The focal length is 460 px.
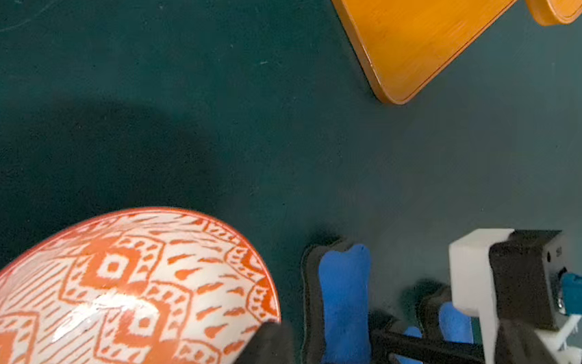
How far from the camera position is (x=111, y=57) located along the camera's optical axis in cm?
22.5

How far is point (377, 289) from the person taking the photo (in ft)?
1.03

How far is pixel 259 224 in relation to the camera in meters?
0.27

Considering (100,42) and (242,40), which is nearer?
(100,42)

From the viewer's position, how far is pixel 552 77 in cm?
39.7

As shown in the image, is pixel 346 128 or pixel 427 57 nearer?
pixel 346 128

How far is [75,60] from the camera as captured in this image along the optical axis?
0.22 metres

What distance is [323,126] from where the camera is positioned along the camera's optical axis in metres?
0.28

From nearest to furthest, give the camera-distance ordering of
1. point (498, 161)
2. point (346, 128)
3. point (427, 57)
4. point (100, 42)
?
point (100, 42), point (346, 128), point (427, 57), point (498, 161)

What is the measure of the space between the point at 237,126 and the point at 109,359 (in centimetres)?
10.9

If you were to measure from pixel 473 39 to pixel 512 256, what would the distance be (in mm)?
196

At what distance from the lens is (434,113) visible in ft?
1.06

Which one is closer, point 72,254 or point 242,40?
point 72,254

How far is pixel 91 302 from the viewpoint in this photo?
8.91 inches

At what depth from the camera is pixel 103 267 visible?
22.4 cm

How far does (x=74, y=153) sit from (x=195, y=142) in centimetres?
5.0

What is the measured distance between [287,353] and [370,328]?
0.23m

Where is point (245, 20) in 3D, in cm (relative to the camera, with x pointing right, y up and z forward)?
(-2.4, 8.2, 25.1)

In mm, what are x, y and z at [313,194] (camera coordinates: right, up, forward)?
(15, -6, 283)

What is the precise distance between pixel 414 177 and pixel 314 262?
0.325ft

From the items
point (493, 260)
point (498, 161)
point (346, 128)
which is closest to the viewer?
point (493, 260)

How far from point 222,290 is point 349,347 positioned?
0.284 feet

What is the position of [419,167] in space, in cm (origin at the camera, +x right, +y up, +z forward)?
(9.1, 0.9, 32.0)
